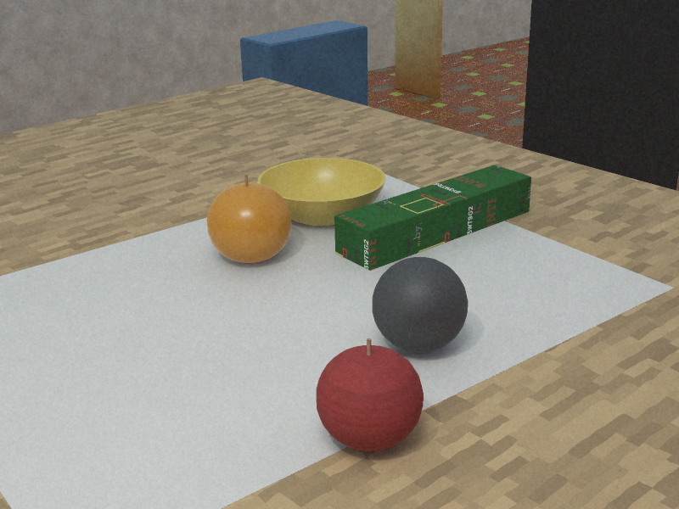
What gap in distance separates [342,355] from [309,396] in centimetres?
7.3

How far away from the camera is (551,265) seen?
0.77 m

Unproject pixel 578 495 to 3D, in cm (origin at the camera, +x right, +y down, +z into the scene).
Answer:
(13.1, 13.2, 50.4)

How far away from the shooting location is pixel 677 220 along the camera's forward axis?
0.85 metres

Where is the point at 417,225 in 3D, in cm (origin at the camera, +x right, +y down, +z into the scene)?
(6.6, -2.5, 78.6)

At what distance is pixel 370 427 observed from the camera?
0.51 m

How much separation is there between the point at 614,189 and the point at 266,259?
379 mm

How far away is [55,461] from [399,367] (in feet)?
0.69

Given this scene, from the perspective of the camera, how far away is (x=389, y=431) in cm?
51.7

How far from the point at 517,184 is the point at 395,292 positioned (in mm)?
287

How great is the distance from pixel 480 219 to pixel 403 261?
0.23 meters

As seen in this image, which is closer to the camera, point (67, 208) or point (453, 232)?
point (453, 232)

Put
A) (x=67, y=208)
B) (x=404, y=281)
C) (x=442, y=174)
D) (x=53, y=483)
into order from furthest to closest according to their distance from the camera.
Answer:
(x=442, y=174)
(x=67, y=208)
(x=404, y=281)
(x=53, y=483)

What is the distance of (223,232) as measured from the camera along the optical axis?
753mm

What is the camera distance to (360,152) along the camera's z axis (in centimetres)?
105.7

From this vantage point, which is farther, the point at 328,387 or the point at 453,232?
the point at 453,232

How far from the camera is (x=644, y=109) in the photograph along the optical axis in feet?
7.74

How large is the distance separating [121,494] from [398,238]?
348 mm

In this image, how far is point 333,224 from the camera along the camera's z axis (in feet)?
2.80

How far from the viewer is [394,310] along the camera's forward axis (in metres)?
0.61

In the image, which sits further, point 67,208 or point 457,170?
point 457,170

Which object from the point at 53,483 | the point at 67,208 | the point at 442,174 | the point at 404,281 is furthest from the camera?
the point at 442,174

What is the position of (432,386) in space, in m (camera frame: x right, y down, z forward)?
(0.061, 0.087, 0.606)
